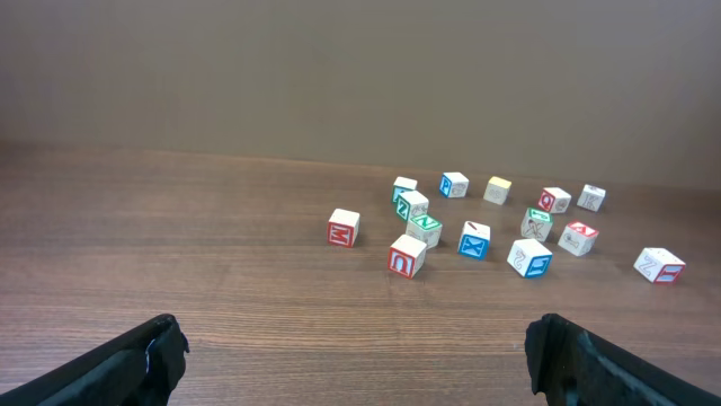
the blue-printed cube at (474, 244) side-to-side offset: Right 0.131m.
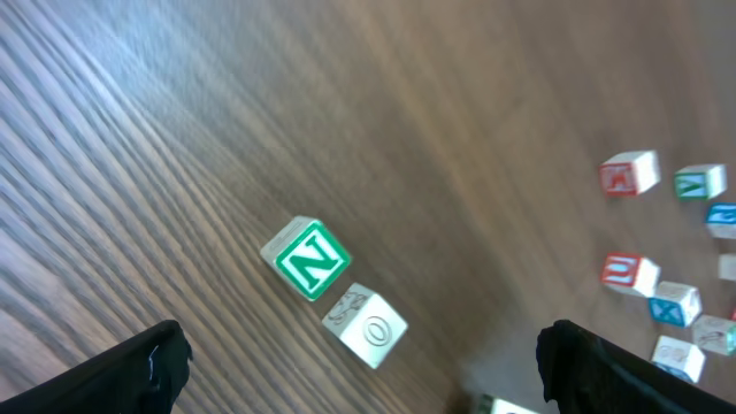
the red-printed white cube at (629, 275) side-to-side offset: Right 0.229m.
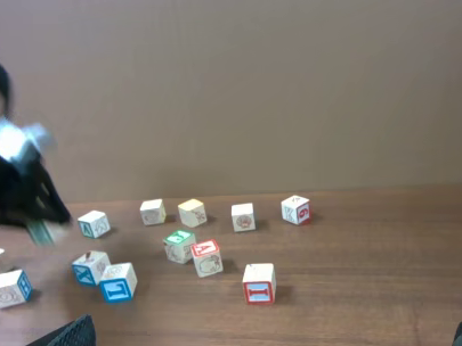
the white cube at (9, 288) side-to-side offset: Left 0.301m.
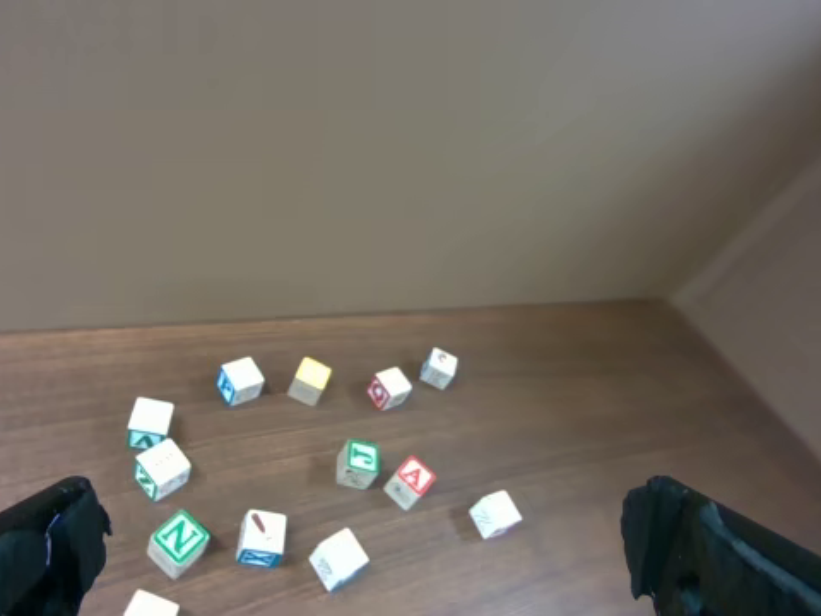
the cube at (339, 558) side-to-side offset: Left 0.024m.
